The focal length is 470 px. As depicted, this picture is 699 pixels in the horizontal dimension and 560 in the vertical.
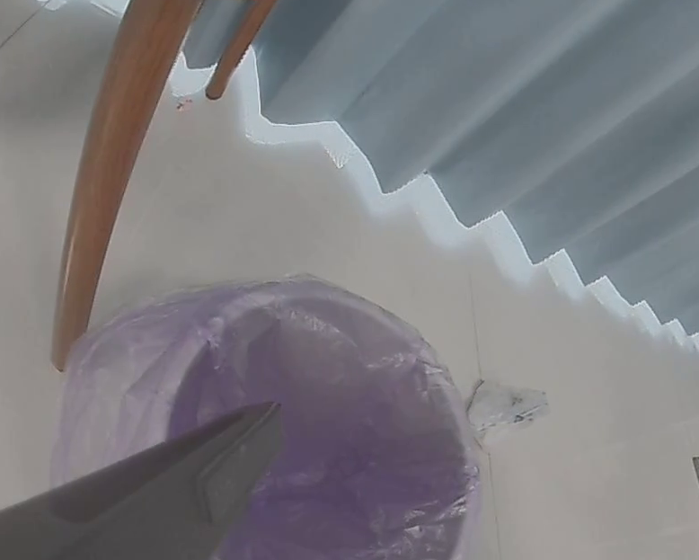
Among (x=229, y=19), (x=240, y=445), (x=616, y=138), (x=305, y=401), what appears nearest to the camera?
(x=240, y=445)

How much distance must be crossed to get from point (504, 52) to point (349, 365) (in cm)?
44.3

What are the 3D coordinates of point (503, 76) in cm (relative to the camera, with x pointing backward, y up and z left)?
(-54.1, 26.1, -19.2)

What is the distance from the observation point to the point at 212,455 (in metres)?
0.081

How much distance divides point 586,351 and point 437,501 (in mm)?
740

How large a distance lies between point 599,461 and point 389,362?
679 millimetres

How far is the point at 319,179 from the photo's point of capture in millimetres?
733

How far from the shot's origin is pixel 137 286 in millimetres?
517

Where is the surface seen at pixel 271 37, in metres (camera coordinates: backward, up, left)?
(-0.637, 0.344, 0.129)

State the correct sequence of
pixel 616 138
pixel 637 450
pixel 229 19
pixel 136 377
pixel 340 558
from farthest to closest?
pixel 637 450, pixel 616 138, pixel 229 19, pixel 340 558, pixel 136 377

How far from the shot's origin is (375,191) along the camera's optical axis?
0.790 metres

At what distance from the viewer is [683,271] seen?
96.0cm

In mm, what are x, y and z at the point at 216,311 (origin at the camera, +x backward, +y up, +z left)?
(-291, -20, 80)

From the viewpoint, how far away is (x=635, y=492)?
0.801 meters

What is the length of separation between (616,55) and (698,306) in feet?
3.088

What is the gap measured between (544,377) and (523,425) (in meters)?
0.203

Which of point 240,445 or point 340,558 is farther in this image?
point 340,558

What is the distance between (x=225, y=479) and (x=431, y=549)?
0.909ft

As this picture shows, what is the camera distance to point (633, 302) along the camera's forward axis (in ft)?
3.600

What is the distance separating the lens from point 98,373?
0.257m

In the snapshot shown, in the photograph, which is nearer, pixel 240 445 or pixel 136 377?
pixel 240 445

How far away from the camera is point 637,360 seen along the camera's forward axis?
103.4 cm

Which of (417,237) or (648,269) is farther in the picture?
(648,269)
